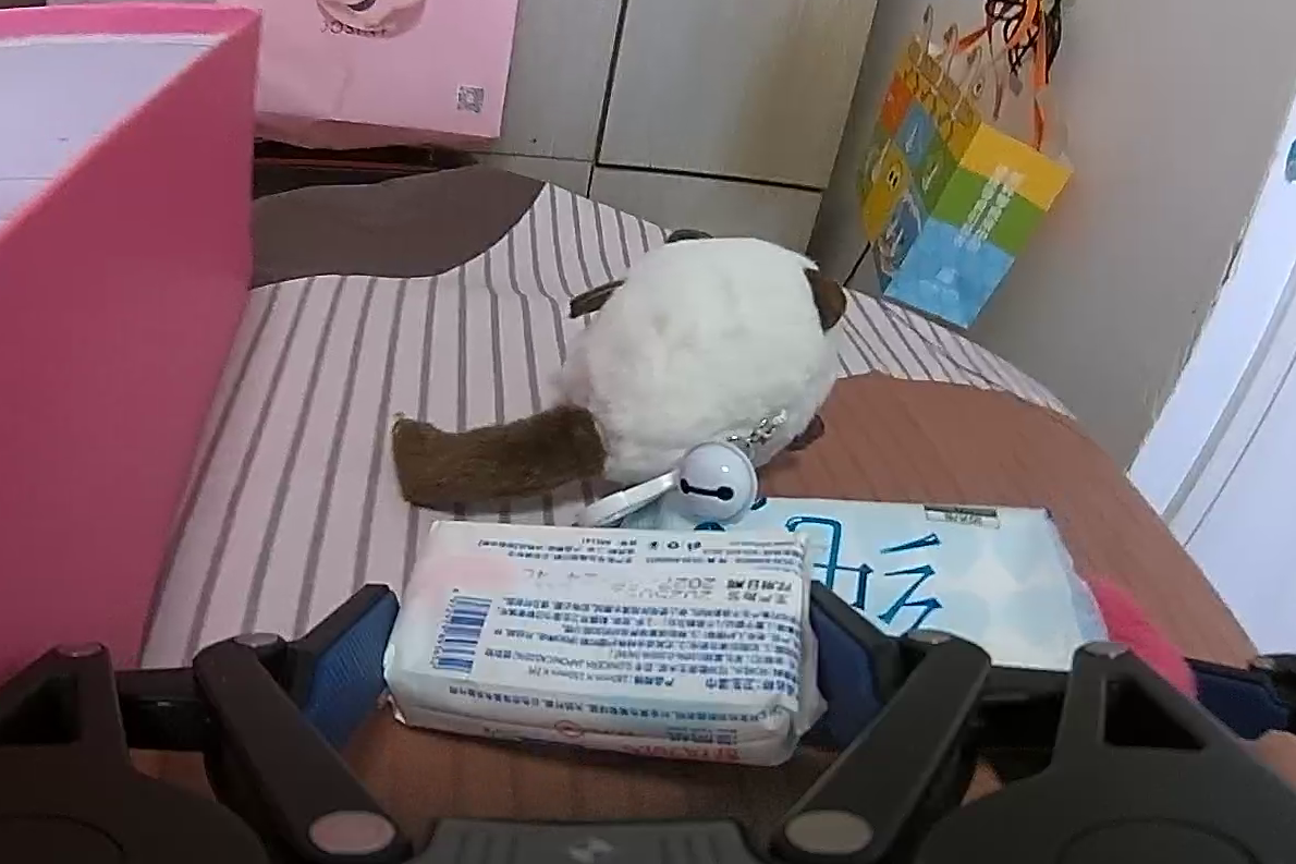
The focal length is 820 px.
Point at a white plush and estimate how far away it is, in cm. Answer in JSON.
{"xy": [712, 337], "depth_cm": 21.2}
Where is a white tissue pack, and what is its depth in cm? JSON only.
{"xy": [597, 637], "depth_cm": 13.1}
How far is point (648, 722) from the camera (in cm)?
12.3
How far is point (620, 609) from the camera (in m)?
0.134
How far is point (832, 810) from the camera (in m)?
0.062
